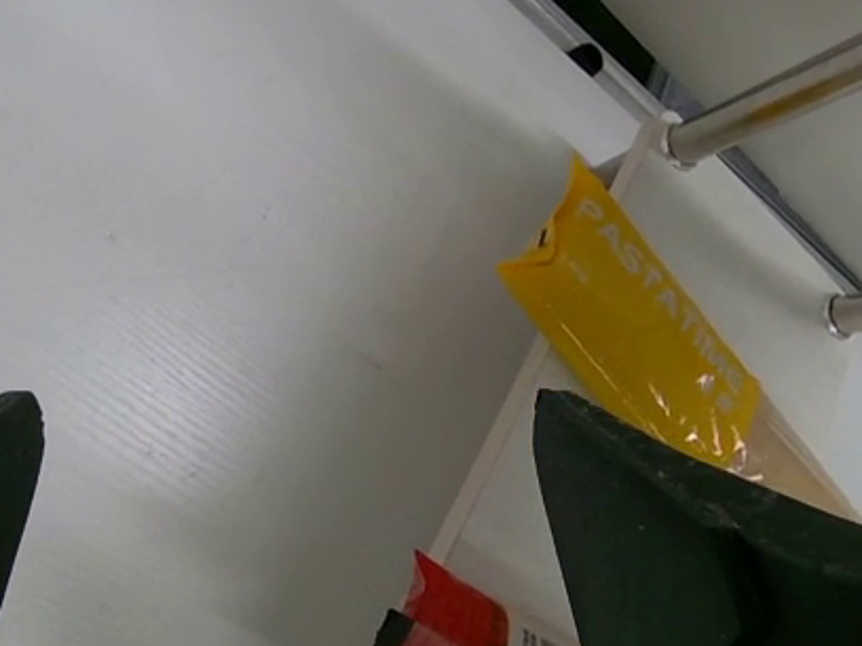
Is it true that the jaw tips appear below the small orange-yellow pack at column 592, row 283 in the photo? yes
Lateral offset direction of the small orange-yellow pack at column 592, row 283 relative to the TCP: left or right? right
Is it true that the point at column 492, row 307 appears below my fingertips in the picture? no
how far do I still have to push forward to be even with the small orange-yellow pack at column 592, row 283 18.0 cm
